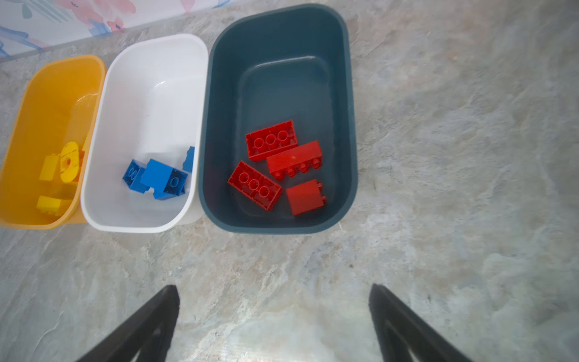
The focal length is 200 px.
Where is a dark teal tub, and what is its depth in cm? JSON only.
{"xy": [280, 74], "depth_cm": 29.6}
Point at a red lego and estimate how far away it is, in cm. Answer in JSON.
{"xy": [256, 186], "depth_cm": 26.0}
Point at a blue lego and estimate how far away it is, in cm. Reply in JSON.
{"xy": [133, 175], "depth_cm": 28.9}
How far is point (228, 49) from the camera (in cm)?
26.7
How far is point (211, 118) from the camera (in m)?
0.24
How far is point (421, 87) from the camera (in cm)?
25.3
